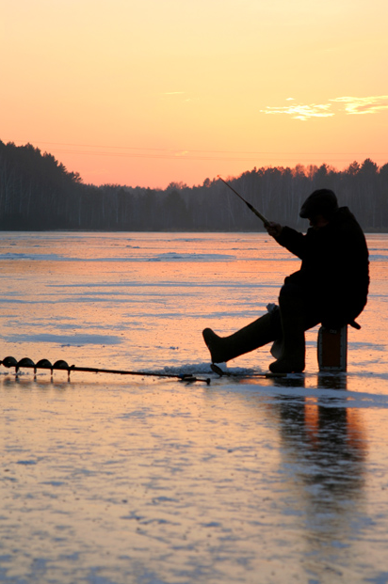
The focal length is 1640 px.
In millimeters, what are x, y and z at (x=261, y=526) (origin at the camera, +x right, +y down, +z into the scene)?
(261, 910, 6355)

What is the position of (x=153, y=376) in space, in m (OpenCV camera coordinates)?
(-0.35, 0.72, 13.89)

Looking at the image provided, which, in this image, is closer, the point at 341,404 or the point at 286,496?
the point at 286,496

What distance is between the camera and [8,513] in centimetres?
664

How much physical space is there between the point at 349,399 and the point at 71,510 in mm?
5454

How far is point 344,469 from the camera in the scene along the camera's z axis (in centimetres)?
801

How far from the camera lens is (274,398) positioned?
1205 centimetres

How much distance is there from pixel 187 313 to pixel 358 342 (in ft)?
19.7

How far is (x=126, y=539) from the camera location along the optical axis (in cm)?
610

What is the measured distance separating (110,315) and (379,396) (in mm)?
11343

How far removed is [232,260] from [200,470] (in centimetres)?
5961

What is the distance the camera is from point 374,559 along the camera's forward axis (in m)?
5.68

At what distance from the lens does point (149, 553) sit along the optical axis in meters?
5.82

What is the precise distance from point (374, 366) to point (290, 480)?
298 inches

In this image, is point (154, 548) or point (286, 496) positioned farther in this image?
point (286, 496)

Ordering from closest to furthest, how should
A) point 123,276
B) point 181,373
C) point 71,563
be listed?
point 71,563 < point 181,373 < point 123,276

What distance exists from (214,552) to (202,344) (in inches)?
464

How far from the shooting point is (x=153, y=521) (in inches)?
255

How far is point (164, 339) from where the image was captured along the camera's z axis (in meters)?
18.3

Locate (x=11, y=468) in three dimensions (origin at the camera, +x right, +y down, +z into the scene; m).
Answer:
(-0.89, 0.86, 7.96)

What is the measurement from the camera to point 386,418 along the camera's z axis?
416 inches

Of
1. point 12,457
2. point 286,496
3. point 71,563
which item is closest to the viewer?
point 71,563
